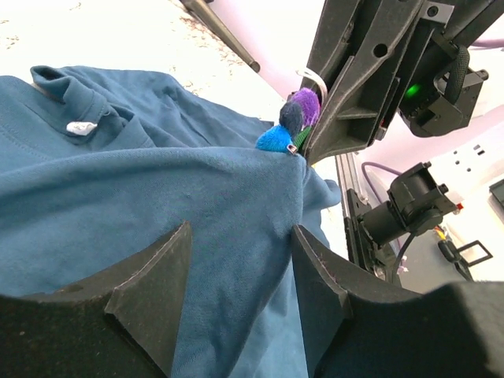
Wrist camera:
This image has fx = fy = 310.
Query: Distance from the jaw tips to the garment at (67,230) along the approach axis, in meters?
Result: 0.012 meters
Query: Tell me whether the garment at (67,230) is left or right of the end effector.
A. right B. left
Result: B
